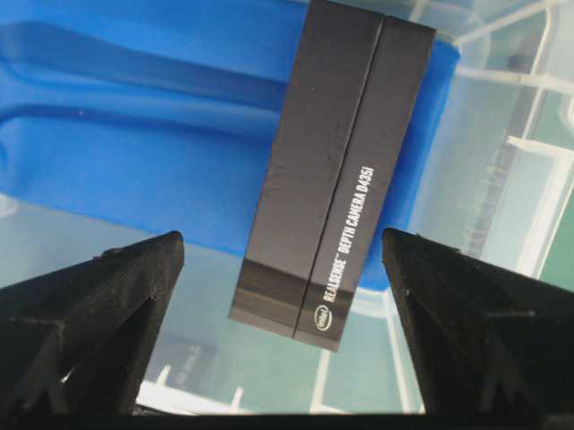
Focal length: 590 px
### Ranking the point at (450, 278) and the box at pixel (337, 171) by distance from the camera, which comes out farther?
the box at pixel (337, 171)

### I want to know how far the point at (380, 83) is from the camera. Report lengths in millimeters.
approx. 231 millimeters

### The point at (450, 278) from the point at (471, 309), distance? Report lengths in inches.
approx. 0.5 inches

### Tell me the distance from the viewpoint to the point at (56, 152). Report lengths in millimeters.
approx. 357 millimeters

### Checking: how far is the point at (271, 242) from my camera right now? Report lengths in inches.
approx. 9.9 inches

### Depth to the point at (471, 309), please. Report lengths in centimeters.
approx. 10.2 centimeters

